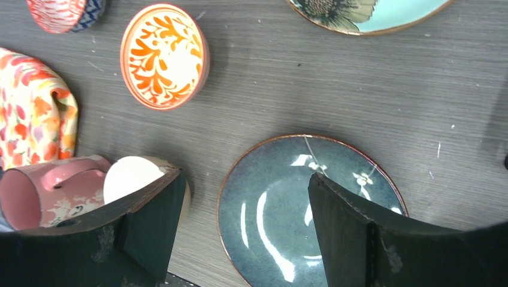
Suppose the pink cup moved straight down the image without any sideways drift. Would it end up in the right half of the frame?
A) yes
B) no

B)

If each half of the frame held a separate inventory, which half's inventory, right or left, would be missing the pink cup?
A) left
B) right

B)

